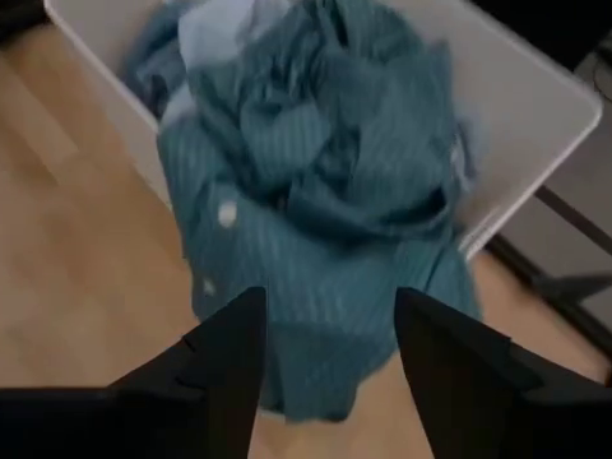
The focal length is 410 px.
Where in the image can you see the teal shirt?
(314, 191)

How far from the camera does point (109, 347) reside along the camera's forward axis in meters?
0.415

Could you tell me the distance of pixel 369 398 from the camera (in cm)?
43.1

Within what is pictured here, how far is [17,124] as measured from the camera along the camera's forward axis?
516 mm

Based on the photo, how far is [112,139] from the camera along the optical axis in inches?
20.69

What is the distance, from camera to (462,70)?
40.3cm

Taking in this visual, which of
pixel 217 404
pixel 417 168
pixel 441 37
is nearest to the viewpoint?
pixel 217 404

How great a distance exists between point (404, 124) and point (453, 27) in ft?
0.469

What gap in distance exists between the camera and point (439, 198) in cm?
31.5

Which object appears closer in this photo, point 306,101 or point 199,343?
point 199,343

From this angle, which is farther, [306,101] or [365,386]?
[365,386]

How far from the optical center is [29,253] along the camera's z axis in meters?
0.446

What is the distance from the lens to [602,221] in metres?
1.673

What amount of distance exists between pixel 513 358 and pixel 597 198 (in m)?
2.025

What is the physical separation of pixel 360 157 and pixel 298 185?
0.048m

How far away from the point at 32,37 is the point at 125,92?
450 millimetres

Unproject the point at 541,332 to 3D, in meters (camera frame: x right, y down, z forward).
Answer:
(0.274, 0.120, 0.488)

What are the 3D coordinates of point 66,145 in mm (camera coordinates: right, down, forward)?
(-303, -106, 512)
